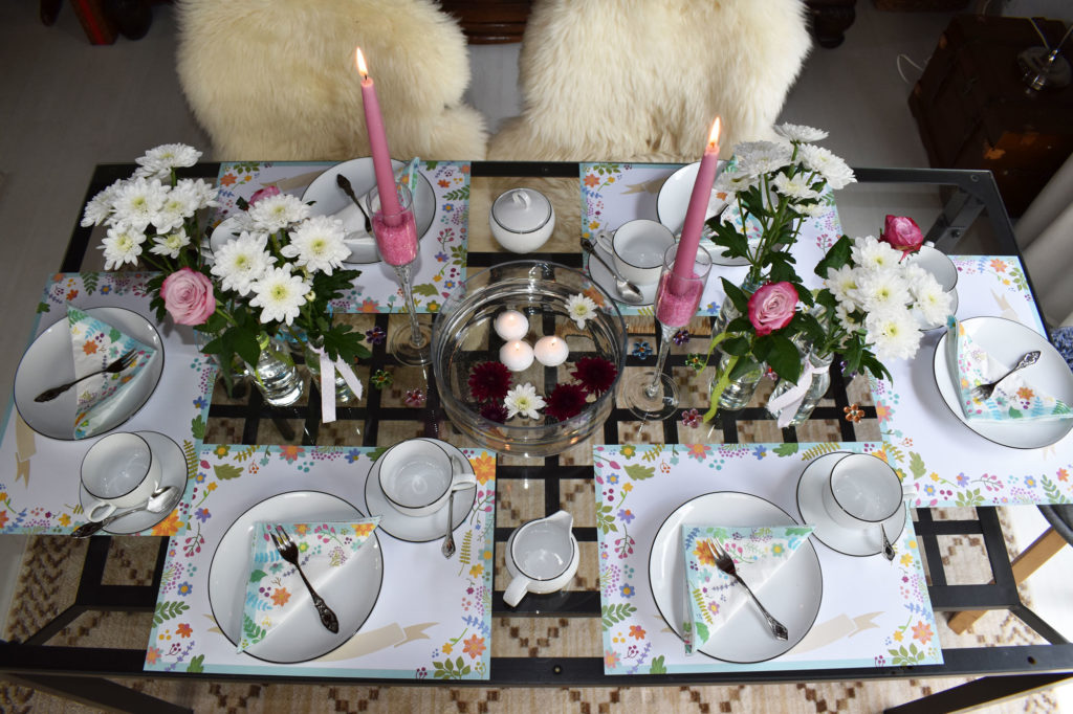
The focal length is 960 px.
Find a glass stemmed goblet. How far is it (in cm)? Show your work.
Position in the image: (401, 261)
Opposite edges: (397, 187), (416, 365)
Apparent size = √((416 − 397)² + (365 − 187)²) = 179 px
Real size ≈ 20.5 cm
Distance = focal length × real size / apparent size = 960 × 20.5 / 179 = 109.9 cm
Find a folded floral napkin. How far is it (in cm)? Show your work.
Position in the image: (286, 580)
Opposite edges: (238, 642), (377, 516)
Apparent size = √((377 − 238)² + (642 − 516)²) = 188 px
Real size ≈ 21.4 cm
Distance = focal length × real size / apparent size = 960 × 21.4 / 188 = 109.3 cm
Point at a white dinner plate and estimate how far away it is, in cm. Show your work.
Position in the image: (332, 589)
Opposite edges: (209, 581), (382, 579)
Apparent size = √((382 − 209)² + (581 − 579)²) = 173 px
Real size ≈ 19.8 cm
Distance = focal length × real size / apparent size = 960 × 19.8 / 173 = 109.9 cm
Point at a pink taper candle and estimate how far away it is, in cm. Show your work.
Position in the image: (377, 141)
Opposite edges: (358, 47), (393, 223)
Apparent size = √((393 − 358)² + (223 − 47)²) = 179 px
Real size ≈ 18.5 cm
Distance = focal length × real size / apparent size = 960 × 18.5 / 179 = 99.2 cm
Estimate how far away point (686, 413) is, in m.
1.224
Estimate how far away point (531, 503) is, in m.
1.144
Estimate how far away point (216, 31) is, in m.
1.522
